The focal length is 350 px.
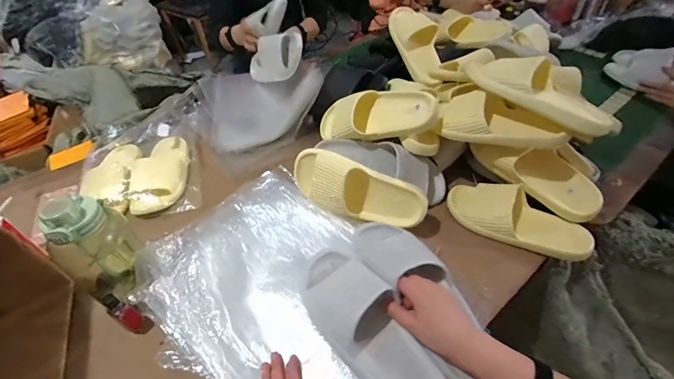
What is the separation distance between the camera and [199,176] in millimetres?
816

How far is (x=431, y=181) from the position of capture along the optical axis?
0.73 meters

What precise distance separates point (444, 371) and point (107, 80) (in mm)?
1226

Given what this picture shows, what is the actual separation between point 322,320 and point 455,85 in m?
0.56

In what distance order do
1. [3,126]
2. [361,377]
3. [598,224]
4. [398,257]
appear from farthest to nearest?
1. [3,126]
2. [598,224]
3. [398,257]
4. [361,377]

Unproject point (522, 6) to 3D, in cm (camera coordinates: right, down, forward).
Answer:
(85.4, -84.4, 159.9)

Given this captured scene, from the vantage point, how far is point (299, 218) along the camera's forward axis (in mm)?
665

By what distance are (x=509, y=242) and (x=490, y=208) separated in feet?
0.23

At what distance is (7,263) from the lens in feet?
1.82

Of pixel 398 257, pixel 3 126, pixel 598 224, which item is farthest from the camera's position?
pixel 3 126

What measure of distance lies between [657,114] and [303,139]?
0.96m

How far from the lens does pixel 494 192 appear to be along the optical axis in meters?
0.69

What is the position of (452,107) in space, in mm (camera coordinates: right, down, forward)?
(240, -170, 720)

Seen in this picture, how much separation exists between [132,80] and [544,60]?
1315mm

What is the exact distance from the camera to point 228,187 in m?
0.79

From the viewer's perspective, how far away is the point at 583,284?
2.224 feet

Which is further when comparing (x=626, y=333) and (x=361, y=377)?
(x=626, y=333)

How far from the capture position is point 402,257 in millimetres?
551

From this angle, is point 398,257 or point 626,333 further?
point 626,333

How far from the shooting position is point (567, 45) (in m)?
1.22

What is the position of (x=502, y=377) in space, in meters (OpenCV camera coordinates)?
(0.209, 0.238, 0.438)

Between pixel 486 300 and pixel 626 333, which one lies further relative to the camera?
pixel 626 333

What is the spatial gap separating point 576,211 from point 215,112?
0.91m
